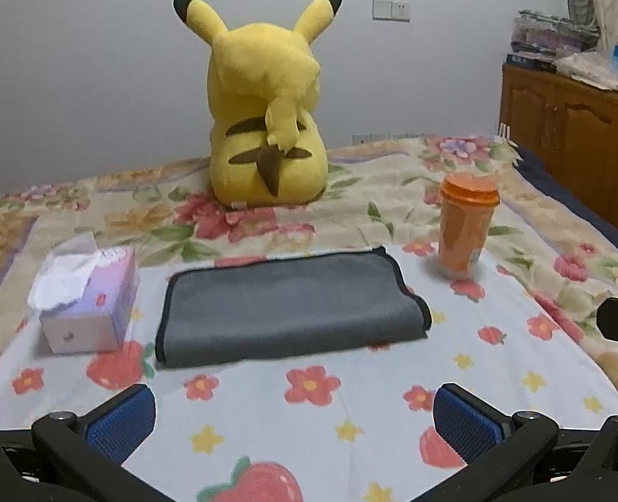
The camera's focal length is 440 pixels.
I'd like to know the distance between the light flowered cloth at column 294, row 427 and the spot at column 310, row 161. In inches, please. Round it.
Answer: 22
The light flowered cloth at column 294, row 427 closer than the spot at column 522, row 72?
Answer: Yes
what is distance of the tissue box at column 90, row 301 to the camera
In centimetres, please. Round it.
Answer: 43
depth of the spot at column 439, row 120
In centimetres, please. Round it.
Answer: 192
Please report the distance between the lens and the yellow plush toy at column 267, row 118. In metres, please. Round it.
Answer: 0.74
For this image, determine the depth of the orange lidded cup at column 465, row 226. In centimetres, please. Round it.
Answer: 54
